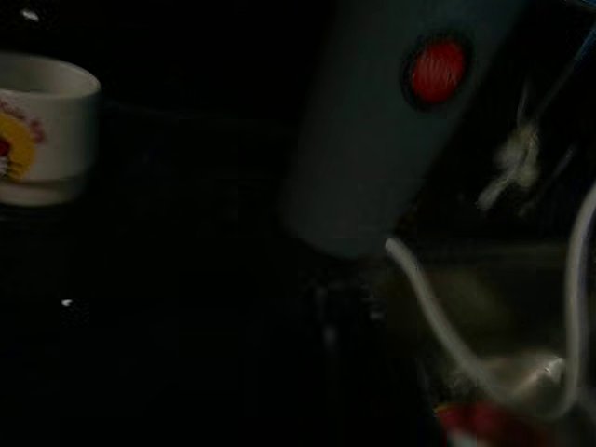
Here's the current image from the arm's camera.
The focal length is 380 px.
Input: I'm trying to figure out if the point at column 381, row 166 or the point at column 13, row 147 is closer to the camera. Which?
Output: the point at column 13, row 147
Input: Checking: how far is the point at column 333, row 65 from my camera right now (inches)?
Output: 10.1in
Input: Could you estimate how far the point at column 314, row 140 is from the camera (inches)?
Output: 11.0in
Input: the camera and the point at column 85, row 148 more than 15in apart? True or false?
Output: false
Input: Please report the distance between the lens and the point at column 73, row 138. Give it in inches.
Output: 9.3in
